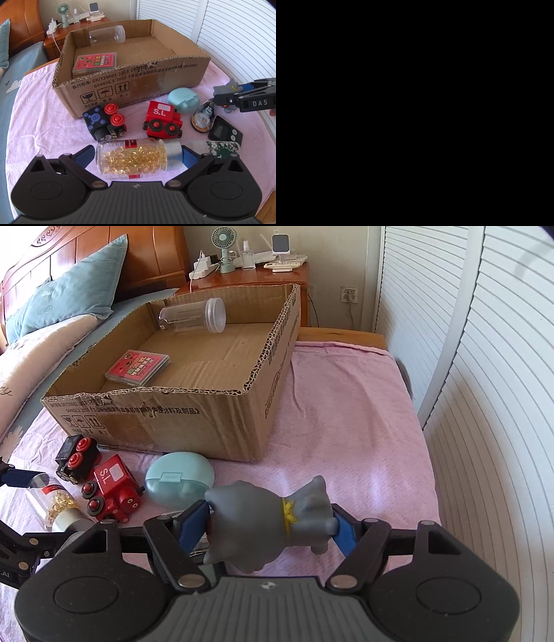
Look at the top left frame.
From where the picture was taken, the surface at 158,96 is about 0.222 meters away.
Comparing the surface at 192,24 and the pink cloth at pixel 43,120, the smaller distance from the camera belongs to the pink cloth at pixel 43,120.
In the real scene, the pink cloth at pixel 43,120 and the surface at 141,37 are separated by 0.354 meters, point to point.
